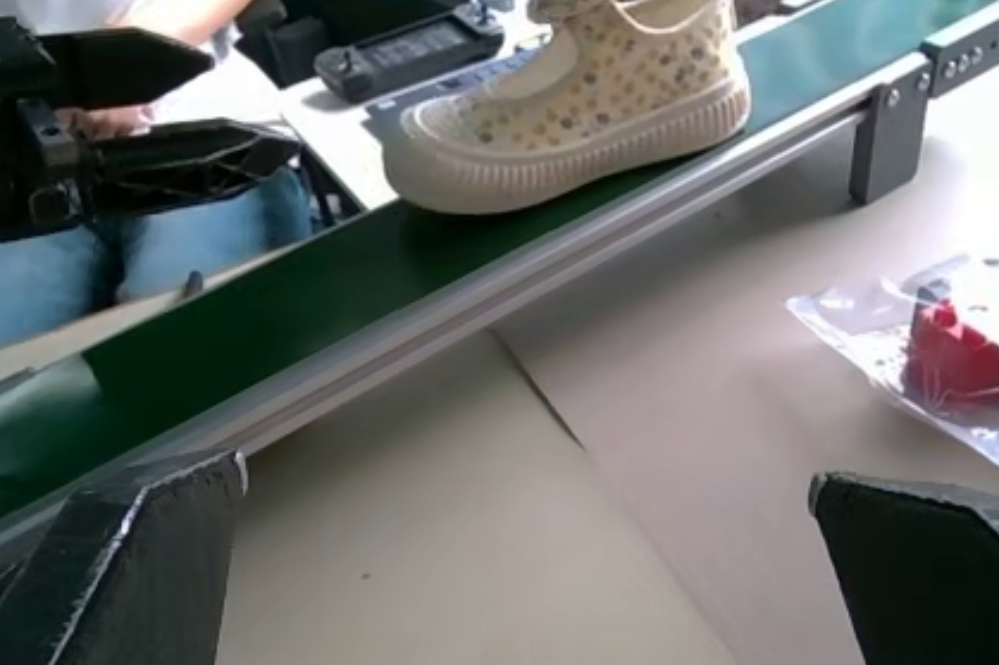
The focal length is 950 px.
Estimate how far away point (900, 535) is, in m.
0.085
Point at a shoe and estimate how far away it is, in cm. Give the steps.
Pixel: (635, 84)
Endpoints: (387, 138), (734, 26)
Size in pixels = √((734 - 387)² + (138 - 26)²) = 365 px
True size ≈ 13.2 cm
Distance from the camera = focal length × true size / size in pixels = 950 × 13.2 / 365 = 34.4 cm
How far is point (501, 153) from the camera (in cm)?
33.6
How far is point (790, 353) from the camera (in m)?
0.376
